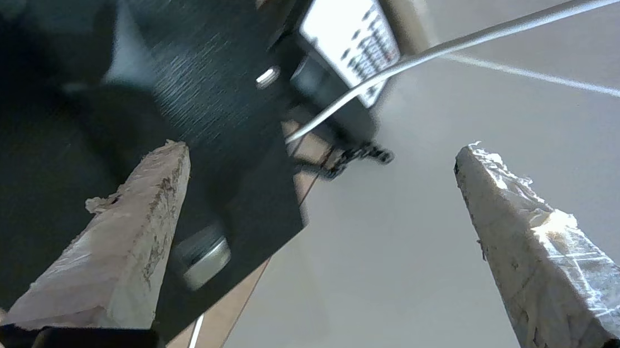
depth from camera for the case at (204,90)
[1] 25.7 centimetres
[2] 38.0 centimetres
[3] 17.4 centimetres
[3] 17.4 centimetres
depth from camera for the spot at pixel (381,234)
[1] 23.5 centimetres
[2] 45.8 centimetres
[2] 45.8 centimetres
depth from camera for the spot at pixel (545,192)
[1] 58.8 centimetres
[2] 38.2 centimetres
[2] 38.2 centimetres
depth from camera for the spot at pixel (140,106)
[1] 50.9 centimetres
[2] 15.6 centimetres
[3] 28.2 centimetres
[2] 15.6 centimetres
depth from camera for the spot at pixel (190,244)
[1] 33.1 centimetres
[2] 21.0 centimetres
[2] 21.0 centimetres
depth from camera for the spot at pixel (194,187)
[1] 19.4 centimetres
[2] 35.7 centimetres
[1] 19.4 centimetres
